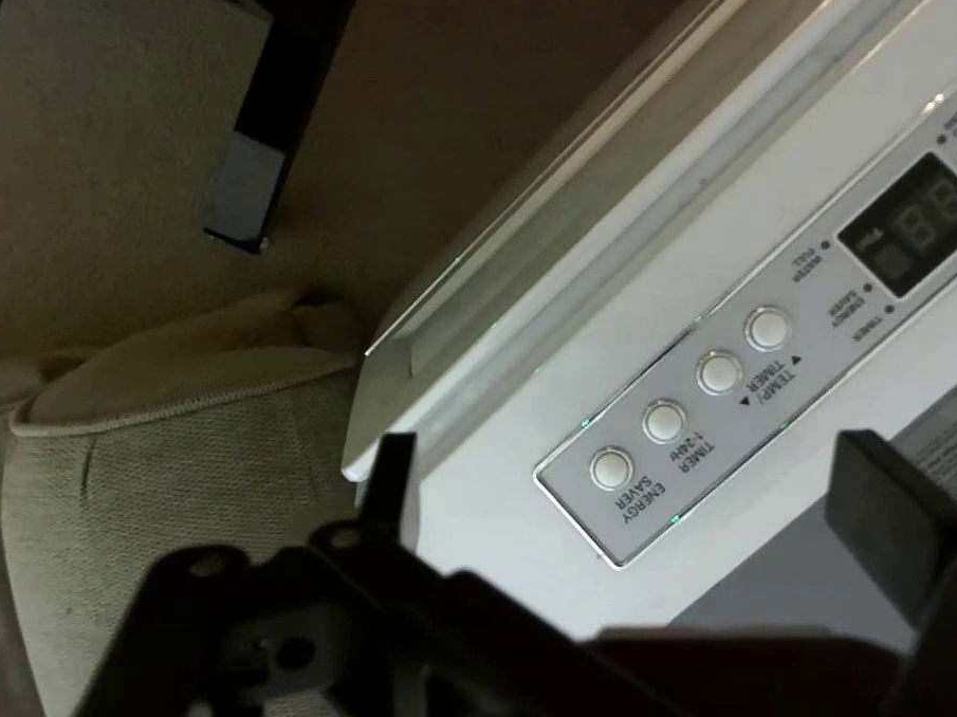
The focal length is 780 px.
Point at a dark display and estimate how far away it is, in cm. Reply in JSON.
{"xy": [927, 214], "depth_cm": 25.8}
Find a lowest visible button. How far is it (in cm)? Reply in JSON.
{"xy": [612, 465], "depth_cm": 28.3}
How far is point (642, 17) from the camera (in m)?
1.044
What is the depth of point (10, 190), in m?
1.131
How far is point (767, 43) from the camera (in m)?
0.287
